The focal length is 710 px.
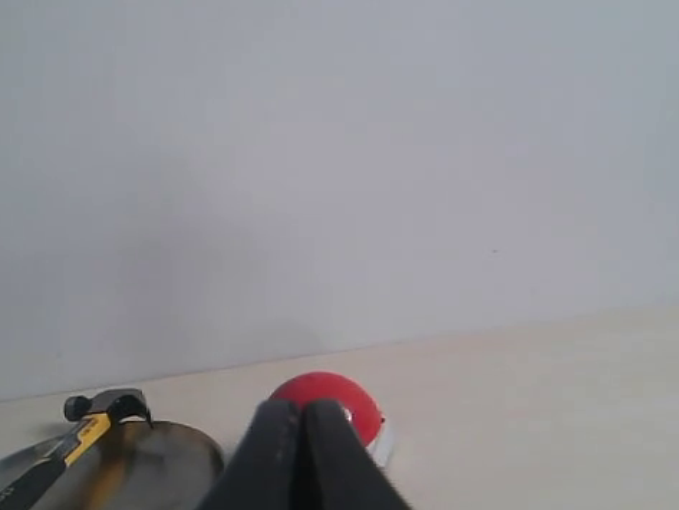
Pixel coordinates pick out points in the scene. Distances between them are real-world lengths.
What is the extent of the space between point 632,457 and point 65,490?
42.1 centimetres

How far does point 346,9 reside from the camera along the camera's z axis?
60.7 centimetres

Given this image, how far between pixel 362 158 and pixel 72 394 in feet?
1.32

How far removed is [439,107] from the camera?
2.084 ft

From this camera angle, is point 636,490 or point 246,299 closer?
point 636,490

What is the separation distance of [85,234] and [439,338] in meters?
0.37

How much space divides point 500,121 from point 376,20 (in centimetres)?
14.0

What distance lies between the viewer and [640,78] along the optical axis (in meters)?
0.62

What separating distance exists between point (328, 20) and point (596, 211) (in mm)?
298

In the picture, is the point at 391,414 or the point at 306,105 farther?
the point at 306,105

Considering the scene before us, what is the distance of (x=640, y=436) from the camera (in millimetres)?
503

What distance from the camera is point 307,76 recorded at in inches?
24.75

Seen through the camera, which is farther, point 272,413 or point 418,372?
point 418,372

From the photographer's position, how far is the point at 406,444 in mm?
537

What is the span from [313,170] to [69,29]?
0.824 ft

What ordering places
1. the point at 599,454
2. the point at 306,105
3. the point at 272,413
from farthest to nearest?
the point at 306,105
the point at 599,454
the point at 272,413

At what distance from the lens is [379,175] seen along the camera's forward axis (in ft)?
2.17

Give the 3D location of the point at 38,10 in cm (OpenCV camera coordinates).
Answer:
(-26.7, -21.6, 61.7)

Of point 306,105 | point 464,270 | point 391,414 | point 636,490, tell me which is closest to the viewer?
point 636,490

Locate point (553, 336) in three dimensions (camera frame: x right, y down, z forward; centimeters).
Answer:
(19.6, 7.5, 66.7)

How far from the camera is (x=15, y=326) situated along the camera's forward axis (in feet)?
2.41

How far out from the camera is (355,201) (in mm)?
670

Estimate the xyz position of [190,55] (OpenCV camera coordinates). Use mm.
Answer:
(-133, -178, 626)
